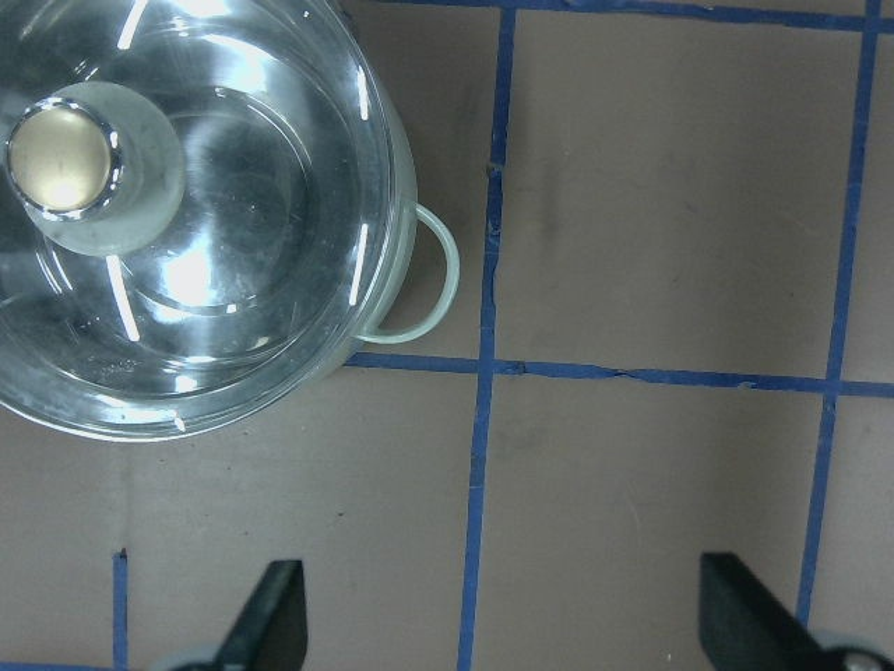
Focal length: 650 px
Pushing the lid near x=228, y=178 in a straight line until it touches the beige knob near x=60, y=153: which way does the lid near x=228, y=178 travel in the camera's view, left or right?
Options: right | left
left
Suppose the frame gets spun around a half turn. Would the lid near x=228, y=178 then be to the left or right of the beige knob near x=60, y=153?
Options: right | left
left
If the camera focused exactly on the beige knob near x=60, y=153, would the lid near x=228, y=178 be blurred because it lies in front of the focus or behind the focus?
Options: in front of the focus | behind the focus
behind the focus
